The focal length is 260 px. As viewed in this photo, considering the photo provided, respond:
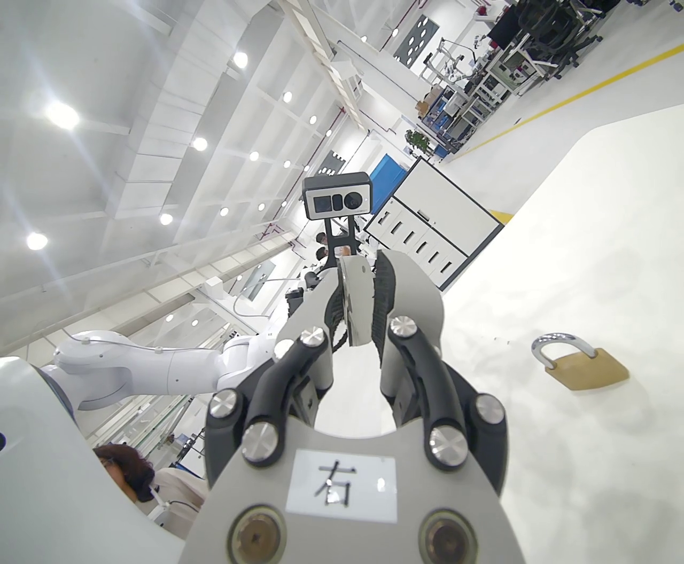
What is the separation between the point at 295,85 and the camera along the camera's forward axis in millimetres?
4735

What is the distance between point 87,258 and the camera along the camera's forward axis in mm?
3209

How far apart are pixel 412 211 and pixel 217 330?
5.855 m

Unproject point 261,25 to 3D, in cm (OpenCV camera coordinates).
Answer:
(-120.3, -333.3, 325.3)

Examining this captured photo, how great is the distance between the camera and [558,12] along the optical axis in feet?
9.632

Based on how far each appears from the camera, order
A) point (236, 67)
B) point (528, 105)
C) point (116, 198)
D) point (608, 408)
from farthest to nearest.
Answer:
point (528, 105), point (236, 67), point (116, 198), point (608, 408)

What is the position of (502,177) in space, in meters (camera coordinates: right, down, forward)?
(1.805, -1.066, 2.945)

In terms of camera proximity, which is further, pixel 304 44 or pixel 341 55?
pixel 341 55

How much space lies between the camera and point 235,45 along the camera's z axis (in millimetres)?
3057

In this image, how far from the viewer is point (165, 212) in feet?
13.076

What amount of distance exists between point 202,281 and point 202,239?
91.5 centimetres

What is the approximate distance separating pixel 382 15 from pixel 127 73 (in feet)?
17.996

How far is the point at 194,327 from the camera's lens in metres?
5.746

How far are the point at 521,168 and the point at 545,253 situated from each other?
293.4cm

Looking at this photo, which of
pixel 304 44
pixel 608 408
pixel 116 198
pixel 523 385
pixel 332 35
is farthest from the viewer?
pixel 332 35

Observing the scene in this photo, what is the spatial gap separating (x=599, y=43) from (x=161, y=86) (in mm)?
5165

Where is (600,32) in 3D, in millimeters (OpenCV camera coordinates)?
(3159, -2967, 2747)

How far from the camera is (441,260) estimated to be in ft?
7.199

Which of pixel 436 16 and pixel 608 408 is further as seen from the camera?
pixel 436 16

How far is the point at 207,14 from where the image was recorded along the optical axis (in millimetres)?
2525

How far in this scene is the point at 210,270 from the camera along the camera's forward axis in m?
5.626

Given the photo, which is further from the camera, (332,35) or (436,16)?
(436,16)

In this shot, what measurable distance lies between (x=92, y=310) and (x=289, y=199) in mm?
4683
